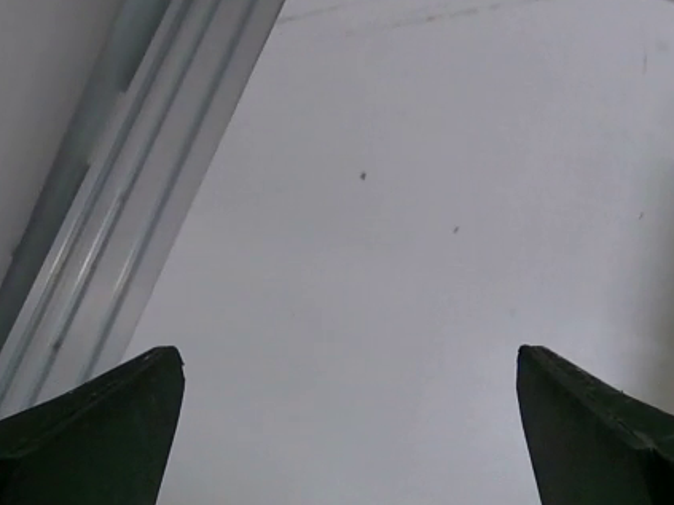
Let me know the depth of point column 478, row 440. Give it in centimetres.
It's about 41.0 cm away.

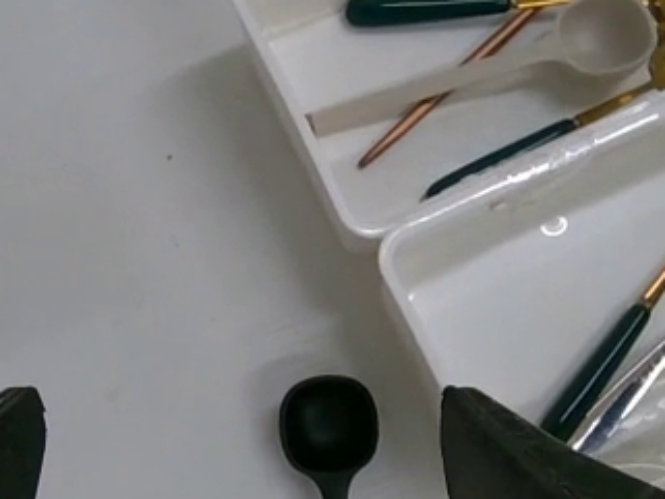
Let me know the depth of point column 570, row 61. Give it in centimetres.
It's about 41.7 cm away.

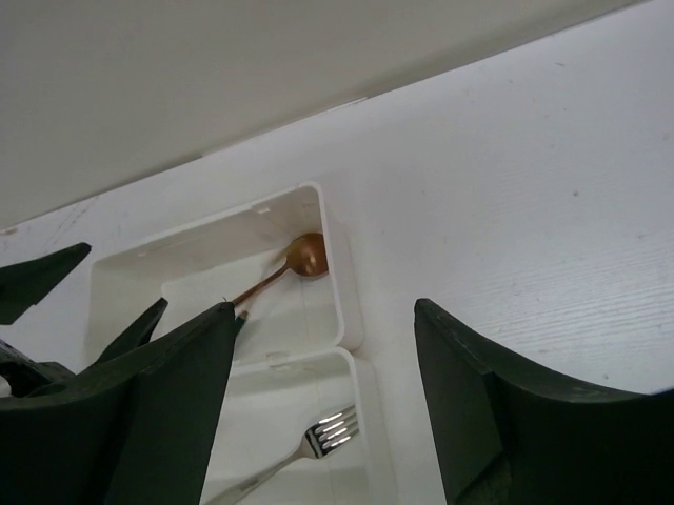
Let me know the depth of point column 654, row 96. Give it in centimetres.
It's about 35.7 cm away.

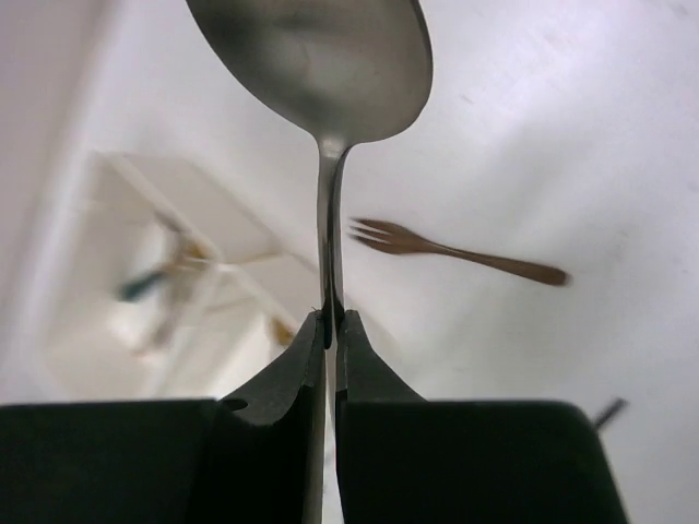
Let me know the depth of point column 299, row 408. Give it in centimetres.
It's about 7.1 cm away.

